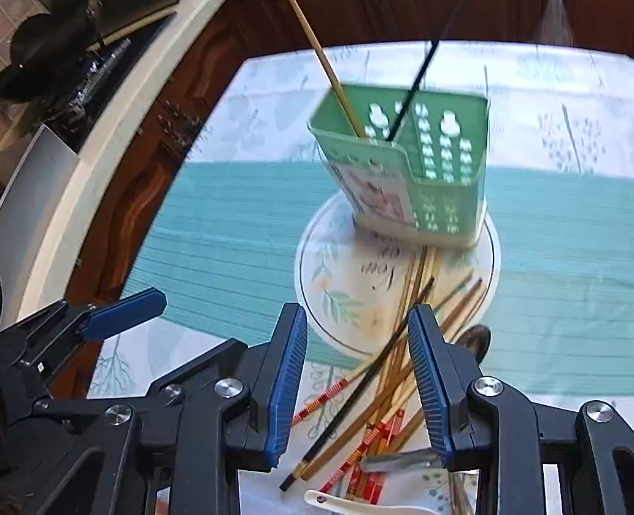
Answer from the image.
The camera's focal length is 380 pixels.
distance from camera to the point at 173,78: 82 centimeters
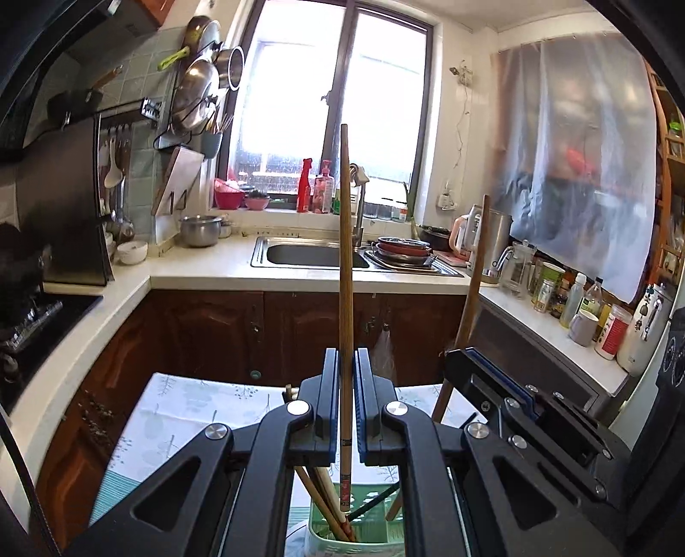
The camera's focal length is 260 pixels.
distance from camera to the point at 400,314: 85 centimeters
